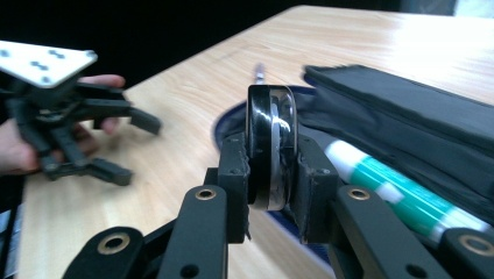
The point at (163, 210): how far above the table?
0.000 m

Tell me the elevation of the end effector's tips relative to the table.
0.096 m

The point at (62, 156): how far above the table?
0.051 m

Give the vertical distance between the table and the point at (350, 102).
0.039 m

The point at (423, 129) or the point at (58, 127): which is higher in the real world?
the point at (58, 127)

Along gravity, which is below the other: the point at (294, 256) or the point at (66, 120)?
the point at (294, 256)

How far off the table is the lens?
0.174 m

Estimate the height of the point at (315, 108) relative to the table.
0.019 m

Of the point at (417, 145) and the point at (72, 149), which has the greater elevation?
the point at (72, 149)

